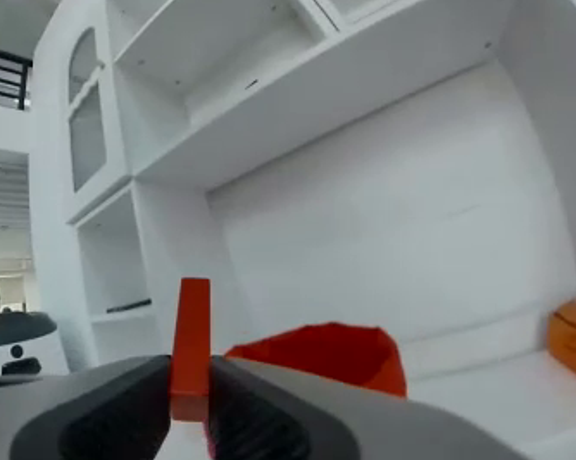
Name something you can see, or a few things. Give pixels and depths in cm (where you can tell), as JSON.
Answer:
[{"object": "red block", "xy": [194, 343]}, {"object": "container", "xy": [323, 355], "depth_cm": 28.4}]

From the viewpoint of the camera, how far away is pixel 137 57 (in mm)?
448

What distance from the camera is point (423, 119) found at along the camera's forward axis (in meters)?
0.450

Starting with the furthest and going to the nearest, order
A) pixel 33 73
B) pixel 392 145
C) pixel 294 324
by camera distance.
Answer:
1. pixel 33 73
2. pixel 294 324
3. pixel 392 145

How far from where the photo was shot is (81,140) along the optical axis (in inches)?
18.41

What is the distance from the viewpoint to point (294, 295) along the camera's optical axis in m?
0.541

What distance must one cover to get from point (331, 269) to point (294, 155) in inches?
9.32

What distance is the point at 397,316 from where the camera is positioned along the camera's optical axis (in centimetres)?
47.2

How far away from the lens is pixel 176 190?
19.72 inches

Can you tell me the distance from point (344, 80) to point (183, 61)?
0.408 m

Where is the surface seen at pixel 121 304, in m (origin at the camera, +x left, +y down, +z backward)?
(0.398, 0.192, -0.541)

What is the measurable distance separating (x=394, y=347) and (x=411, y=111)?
0.415 m

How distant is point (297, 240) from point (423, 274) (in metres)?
0.237

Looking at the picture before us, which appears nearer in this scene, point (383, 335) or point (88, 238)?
point (383, 335)

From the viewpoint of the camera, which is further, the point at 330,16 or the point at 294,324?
the point at 294,324

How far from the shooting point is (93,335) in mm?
456

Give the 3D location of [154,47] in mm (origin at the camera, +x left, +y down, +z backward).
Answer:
(264, -409, -446)

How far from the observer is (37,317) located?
71.1cm
